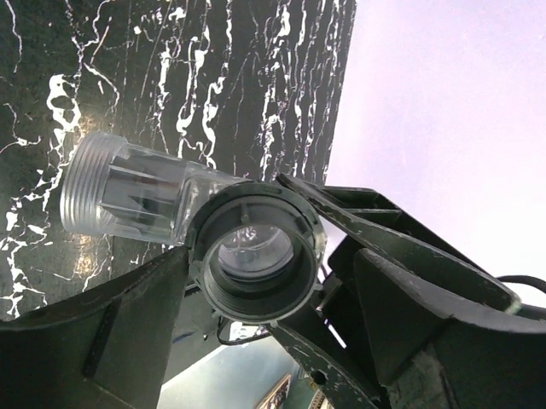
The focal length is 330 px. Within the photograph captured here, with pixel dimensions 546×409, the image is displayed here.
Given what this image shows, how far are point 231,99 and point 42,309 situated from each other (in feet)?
1.270

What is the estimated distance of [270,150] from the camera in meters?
0.535

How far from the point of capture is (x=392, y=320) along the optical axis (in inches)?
3.90

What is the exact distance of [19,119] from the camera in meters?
0.240

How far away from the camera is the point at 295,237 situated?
15.7cm

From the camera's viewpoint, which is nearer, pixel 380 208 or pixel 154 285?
pixel 154 285

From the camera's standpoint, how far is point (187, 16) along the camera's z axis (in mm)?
341

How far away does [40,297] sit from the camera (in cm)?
28.3

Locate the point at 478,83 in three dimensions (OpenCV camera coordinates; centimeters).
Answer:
(39.3, -24.1, 63.4)

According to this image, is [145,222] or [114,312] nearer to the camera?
[114,312]

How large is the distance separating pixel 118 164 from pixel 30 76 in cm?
14.4

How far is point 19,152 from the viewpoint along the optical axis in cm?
24.5

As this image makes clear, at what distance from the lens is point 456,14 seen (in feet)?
2.116

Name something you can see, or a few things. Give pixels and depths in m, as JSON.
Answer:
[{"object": "translucent tube", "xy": [128, 183], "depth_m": 0.166}]

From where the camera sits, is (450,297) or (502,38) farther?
(502,38)

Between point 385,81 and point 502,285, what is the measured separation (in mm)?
670

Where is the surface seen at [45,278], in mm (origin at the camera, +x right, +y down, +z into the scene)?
(-196, 61, 283)

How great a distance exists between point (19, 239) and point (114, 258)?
90 millimetres
